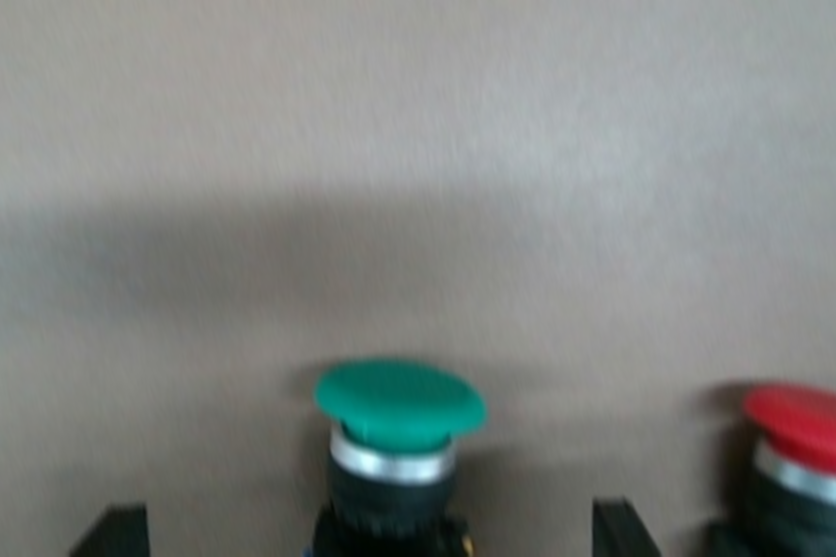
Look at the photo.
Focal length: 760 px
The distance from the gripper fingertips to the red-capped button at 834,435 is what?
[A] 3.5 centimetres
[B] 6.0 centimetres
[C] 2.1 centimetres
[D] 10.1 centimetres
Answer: D
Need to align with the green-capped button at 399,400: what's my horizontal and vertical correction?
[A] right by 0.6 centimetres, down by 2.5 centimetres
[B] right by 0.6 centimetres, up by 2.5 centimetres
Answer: B
